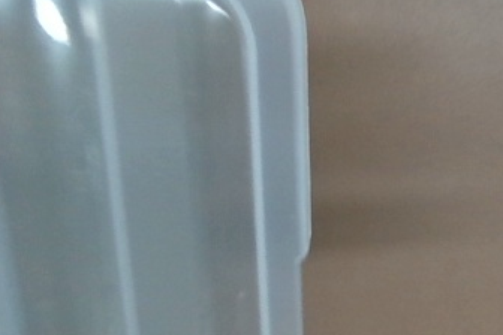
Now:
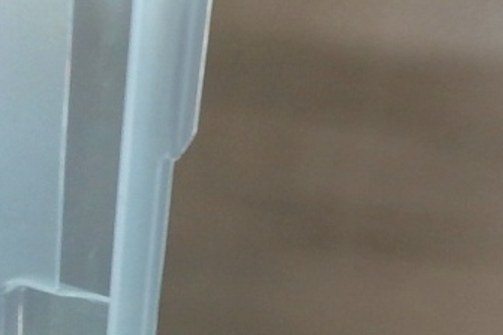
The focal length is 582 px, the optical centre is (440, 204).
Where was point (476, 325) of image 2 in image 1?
[487, 319]
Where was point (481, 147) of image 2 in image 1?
[460, 170]
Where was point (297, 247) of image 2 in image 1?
[316, 292]
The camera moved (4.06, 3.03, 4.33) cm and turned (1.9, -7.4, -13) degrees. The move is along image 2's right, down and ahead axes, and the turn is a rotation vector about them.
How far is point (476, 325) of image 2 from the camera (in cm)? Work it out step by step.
In image 1: (487, 319)
Lens distortion: small
Without the rotation = (487, 319) rotated by (-1.9, 7.4, 13) degrees = (534, 358)
Shift in x = 534 - 476 = 58 px
Pixels from centre = 534 - 440 = 94 px
Depth = (focal length * move right - pixels from centre * move ahead) / shift = (582 * 4.06 - 94 * 4.33) / 58 = (2362.92 - 407.02) / 58 = 1955.9 / 58 = 33.7 cm
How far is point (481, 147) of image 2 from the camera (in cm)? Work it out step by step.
In image 1: (460, 170)
Lens distortion: small
Without the rotation = (460, 170) rotated by (-1.9, 7.4, 13) degrees = (540, 203)
Shift in x = 540 - 481 = 59 px
Pixels from centre = 540 - 440 = 100 px
Depth = (focal length * move right - pixels from centre * move ahead) / shift = (582 * 4.06 - 100 * 4.33) / 59 = (2362.92 - 433) / 59 = 1929.92 / 59 = 32.7 cm
